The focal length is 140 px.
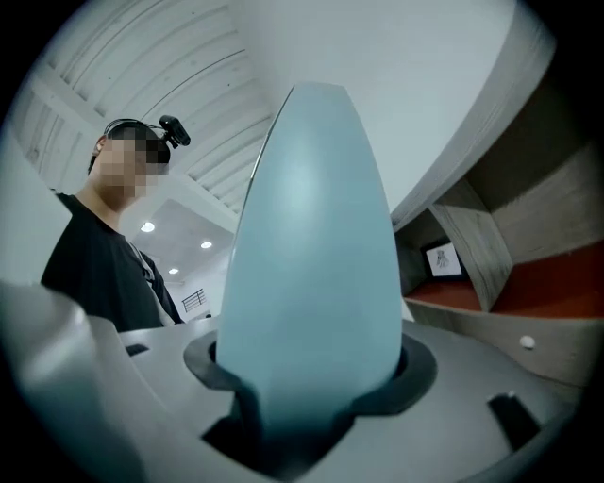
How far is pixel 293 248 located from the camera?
2.56 inches

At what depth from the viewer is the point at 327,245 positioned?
0.217ft

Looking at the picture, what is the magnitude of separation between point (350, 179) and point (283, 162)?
4.2 centimetres

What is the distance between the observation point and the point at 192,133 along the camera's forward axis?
895mm

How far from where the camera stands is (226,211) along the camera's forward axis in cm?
201.3

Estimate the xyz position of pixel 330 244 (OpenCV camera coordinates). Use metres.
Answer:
(0.013, 0.002, 0.066)

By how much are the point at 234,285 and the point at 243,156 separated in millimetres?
1905

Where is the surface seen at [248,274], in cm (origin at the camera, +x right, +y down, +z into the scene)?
(-2.4, 1.6, 6.1)

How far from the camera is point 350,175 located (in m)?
0.080

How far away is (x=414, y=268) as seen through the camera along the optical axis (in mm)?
405

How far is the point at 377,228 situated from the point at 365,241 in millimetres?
11

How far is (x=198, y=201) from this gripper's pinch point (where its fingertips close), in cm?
194.7

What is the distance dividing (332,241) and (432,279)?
527 mm

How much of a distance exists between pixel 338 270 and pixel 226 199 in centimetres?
234.4

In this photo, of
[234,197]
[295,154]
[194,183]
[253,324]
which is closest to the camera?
[253,324]

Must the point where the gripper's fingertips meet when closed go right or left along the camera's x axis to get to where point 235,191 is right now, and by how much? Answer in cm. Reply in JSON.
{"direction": "left", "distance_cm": 98.5}

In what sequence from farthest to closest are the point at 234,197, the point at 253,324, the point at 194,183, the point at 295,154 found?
1. the point at 234,197
2. the point at 194,183
3. the point at 295,154
4. the point at 253,324

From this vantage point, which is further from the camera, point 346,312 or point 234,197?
point 234,197

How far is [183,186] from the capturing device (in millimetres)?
1194

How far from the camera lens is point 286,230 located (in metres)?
0.067

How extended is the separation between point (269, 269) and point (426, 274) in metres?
0.552

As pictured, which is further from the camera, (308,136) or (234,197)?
(234,197)

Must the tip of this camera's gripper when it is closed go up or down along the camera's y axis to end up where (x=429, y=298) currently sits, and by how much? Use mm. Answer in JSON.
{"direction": "down", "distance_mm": 115}

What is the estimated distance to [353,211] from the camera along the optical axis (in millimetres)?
72

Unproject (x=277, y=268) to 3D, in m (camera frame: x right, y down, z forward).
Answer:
(-0.011, 0.013, 0.062)

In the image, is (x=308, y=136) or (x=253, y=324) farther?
(x=308, y=136)

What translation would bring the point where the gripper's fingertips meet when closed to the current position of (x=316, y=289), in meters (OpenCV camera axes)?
(0.013, -0.032, -0.047)
